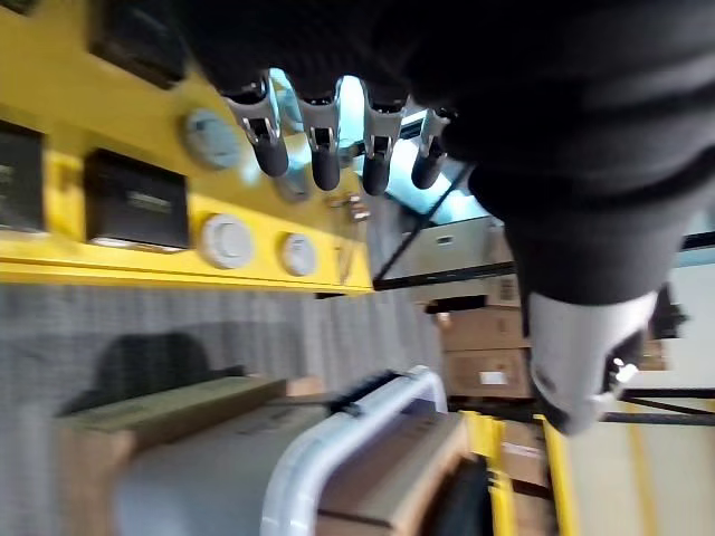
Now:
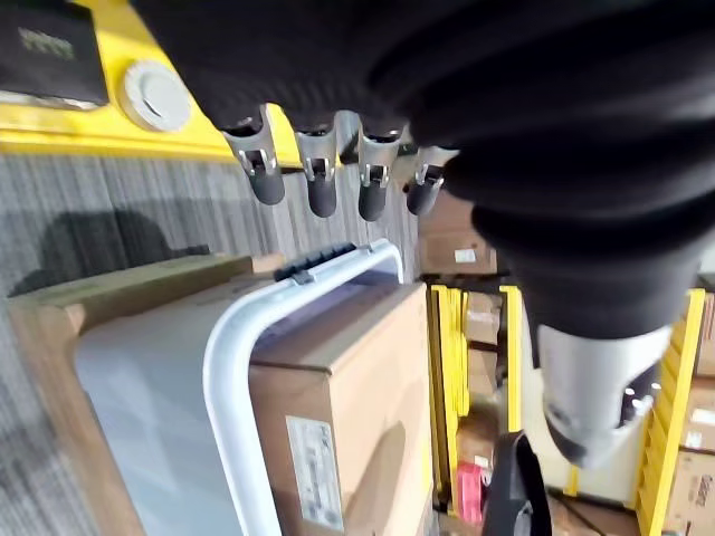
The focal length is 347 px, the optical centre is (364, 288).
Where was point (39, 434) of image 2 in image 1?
out of view
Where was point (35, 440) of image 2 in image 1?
out of view
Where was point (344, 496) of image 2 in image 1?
out of view
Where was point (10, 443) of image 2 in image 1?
out of view
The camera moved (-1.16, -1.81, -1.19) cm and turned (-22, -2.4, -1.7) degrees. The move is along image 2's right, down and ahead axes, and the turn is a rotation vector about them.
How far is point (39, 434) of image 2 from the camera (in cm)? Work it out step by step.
Same point in image 1: out of view, so can't triangulate
Depth by eye ≈ 55.4 cm
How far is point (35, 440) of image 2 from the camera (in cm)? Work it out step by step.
Same point in image 1: out of view, so can't triangulate
Depth by eye ≈ 54.9 cm
